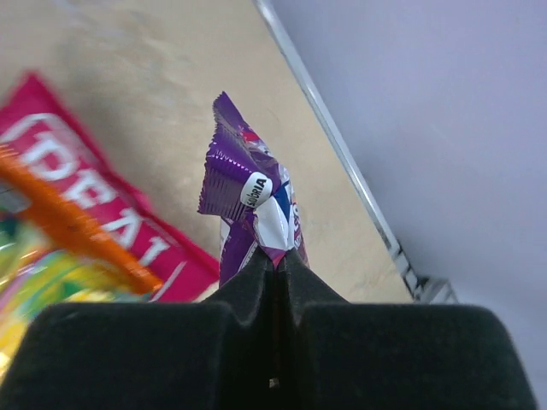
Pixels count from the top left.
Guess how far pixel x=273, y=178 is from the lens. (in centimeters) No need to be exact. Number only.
12

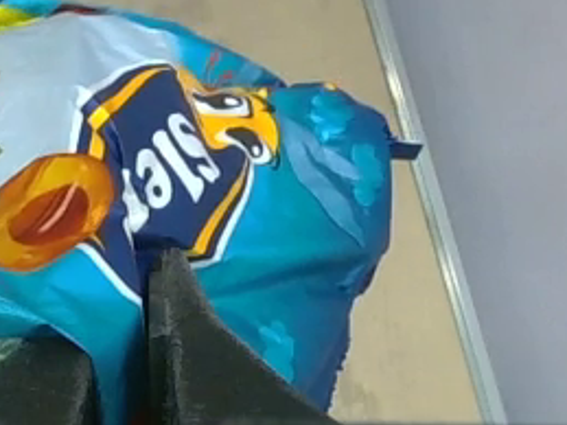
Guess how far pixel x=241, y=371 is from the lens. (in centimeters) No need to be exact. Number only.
9

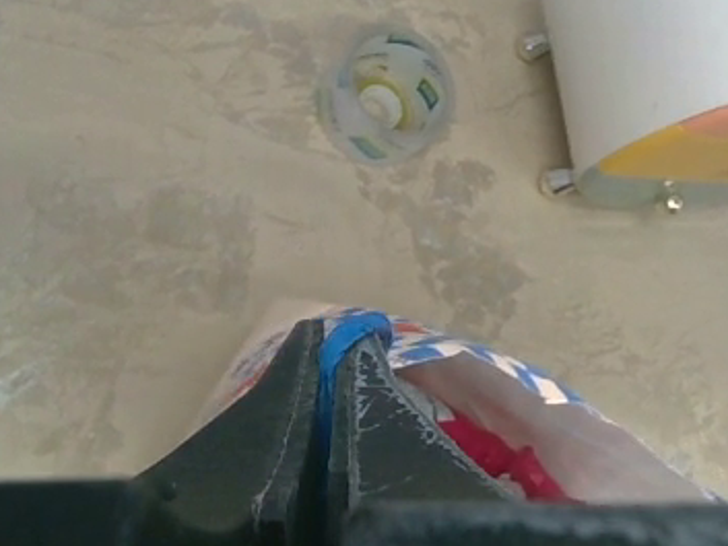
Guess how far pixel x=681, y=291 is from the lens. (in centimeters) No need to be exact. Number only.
71

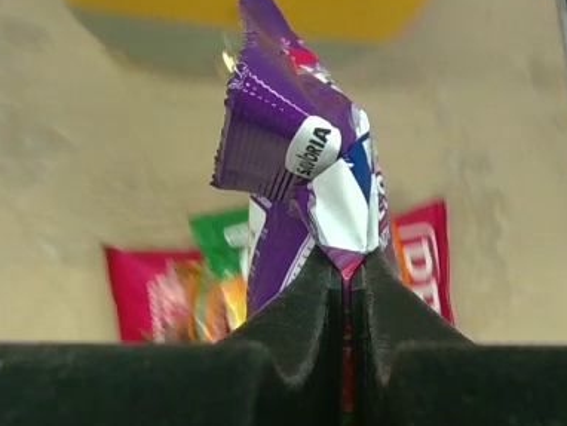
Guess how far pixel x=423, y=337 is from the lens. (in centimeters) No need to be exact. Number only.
8

